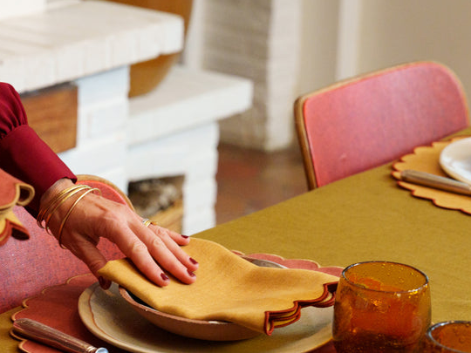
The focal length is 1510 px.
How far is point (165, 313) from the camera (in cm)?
140.2
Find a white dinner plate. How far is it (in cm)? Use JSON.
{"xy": [197, 351], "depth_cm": 139.4}
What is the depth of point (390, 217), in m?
1.772
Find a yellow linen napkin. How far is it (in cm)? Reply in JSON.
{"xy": [229, 289], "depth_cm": 147.0}
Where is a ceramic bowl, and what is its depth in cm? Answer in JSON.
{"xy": [196, 324], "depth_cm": 138.8}
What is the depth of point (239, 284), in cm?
147.9
